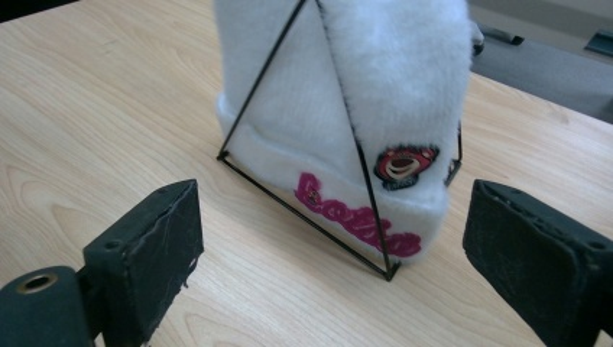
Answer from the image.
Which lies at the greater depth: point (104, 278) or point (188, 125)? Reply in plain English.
Point (188, 125) is further away.

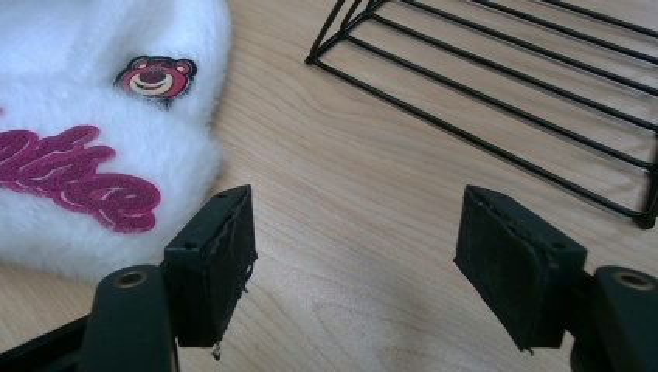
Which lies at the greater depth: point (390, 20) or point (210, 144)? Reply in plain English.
Point (390, 20) is further away.

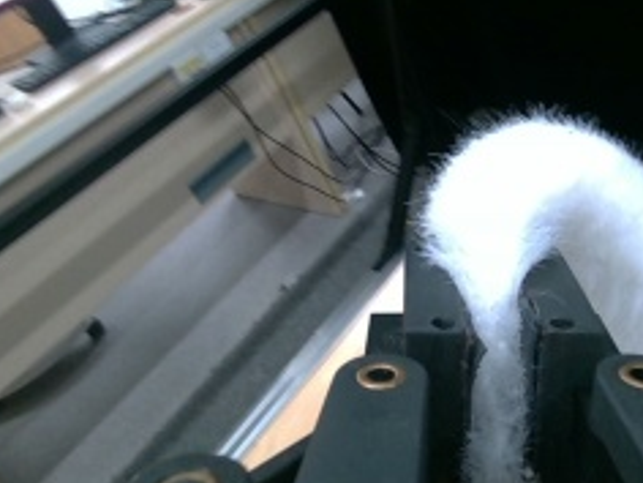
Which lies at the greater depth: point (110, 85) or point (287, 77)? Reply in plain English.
Point (287, 77) is further away.

